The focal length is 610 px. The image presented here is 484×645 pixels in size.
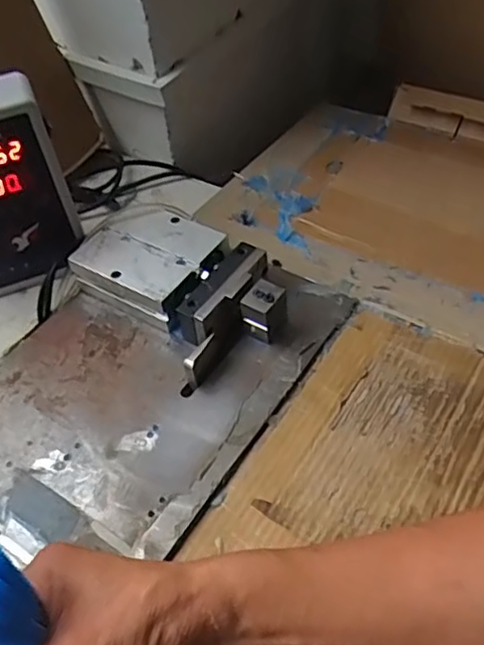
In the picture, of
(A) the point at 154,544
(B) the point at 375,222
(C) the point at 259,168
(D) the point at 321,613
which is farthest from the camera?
(C) the point at 259,168

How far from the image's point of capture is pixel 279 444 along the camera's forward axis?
0.450 metres

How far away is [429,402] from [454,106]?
406 millimetres

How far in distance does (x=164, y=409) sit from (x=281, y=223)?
245 mm

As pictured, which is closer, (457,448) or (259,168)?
(457,448)

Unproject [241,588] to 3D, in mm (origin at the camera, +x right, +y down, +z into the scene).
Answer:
(0, 136, 309)

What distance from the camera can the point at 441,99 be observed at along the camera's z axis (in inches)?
28.26

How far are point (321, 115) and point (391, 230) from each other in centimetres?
25.5

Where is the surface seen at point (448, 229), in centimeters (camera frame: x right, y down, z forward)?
(20.3, -9.2, 59.8)

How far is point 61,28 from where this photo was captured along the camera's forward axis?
66.2 cm

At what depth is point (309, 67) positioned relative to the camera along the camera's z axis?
1.039 metres

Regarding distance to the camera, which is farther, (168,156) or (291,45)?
(291,45)

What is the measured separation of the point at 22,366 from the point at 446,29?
2.191 ft

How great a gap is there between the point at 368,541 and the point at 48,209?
0.394 m

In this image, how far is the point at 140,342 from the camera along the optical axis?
52.2cm

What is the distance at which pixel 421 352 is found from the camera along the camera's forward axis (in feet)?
1.641

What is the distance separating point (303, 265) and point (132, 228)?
16.4 cm

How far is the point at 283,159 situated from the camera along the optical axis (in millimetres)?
702

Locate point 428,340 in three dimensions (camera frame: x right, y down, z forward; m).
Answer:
(0.156, 0.015, 0.507)

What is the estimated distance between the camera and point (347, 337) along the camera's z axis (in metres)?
0.514

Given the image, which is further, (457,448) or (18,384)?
(18,384)

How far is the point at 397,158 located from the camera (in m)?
0.704

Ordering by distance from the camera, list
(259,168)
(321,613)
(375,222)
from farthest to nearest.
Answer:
1. (259,168)
2. (375,222)
3. (321,613)
